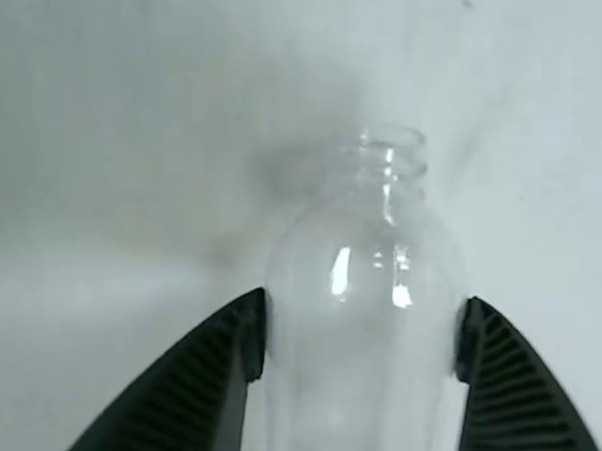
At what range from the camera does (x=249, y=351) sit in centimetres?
11.9

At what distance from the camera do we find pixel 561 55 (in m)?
0.123

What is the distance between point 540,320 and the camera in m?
0.146

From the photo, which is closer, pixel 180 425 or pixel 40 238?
pixel 180 425

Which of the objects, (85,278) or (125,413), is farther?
(85,278)

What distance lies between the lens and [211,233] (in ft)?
0.425

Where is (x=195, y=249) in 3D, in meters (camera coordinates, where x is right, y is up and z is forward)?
(-0.024, -0.006, 0.131)

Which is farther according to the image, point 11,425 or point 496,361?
point 11,425

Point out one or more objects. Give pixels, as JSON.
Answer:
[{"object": "held bottle", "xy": [359, 248]}]

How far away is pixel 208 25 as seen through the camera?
11.4 centimetres

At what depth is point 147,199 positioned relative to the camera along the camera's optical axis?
126 mm

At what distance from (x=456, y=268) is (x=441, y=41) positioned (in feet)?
0.176

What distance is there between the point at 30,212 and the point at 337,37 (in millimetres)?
74

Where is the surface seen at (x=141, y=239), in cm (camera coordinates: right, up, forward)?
(-3.6, -0.3, 12.8)

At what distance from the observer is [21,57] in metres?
0.113

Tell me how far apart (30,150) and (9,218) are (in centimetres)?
1.6

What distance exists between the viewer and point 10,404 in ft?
0.464

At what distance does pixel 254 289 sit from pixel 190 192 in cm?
2.7
